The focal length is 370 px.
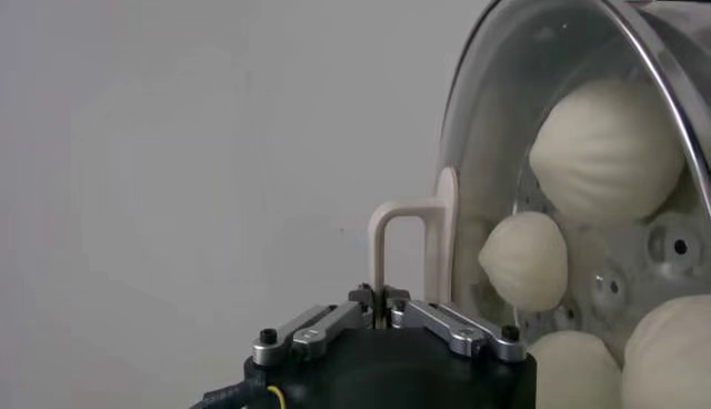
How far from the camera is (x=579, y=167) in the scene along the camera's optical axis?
7.32 inches

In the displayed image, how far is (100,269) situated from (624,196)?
67.4 cm

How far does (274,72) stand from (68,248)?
42.4 cm

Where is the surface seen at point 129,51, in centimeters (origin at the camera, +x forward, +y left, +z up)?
(52.4, 33.3, 22.6)

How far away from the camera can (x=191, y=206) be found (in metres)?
0.555

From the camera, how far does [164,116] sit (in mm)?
537

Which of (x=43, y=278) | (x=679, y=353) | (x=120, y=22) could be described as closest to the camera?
(x=679, y=353)

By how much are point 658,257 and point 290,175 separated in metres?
0.451

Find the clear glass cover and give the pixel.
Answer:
(500, 133)

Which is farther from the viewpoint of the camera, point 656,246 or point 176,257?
point 176,257

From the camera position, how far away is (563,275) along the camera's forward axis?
251 millimetres

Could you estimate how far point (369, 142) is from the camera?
54.5cm

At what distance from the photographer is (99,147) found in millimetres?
543

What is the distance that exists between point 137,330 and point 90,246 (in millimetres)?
153

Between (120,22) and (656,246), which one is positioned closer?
(656,246)

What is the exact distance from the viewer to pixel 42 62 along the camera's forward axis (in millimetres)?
526

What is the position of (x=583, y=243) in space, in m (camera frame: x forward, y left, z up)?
(0.241, -0.150, -0.024)

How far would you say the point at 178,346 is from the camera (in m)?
0.588
